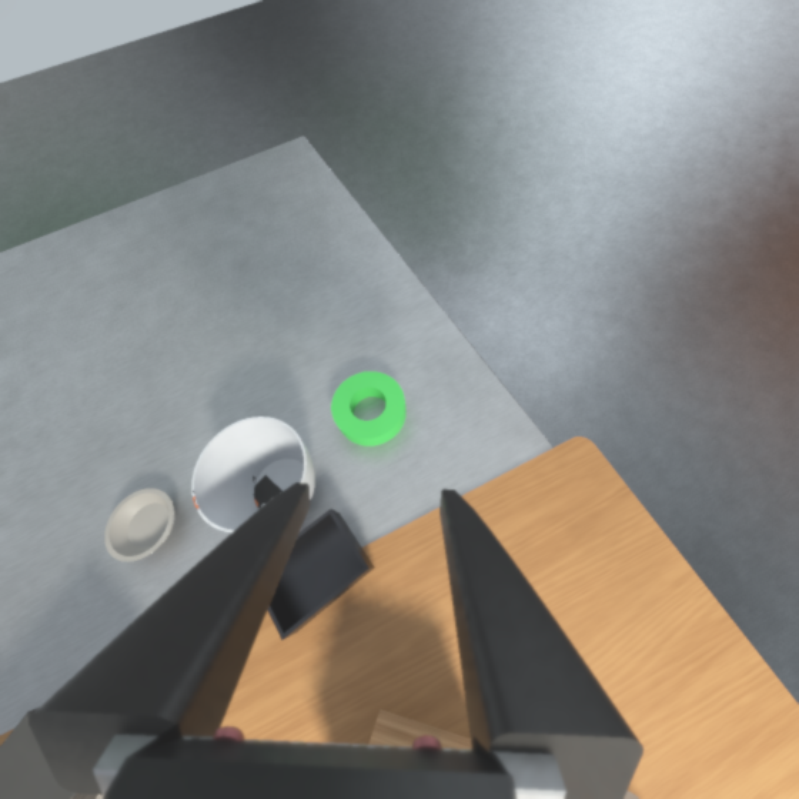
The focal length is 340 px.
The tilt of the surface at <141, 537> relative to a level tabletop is 0°.
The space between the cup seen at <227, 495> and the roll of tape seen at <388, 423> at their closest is 3.3 cm.
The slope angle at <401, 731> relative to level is 90°.
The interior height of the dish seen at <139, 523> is 1.0 cm.
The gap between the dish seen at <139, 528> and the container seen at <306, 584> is 8.1 cm.
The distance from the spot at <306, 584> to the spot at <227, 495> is 8.9 cm.
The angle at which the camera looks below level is 64°.
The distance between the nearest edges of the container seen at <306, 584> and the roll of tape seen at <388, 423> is 5.9 cm.
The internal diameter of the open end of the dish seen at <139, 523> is 4.8 cm.
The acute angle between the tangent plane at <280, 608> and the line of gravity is 2°.
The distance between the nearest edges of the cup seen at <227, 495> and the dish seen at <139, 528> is 5.2 cm.
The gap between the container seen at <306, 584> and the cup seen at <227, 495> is 1.1 cm.
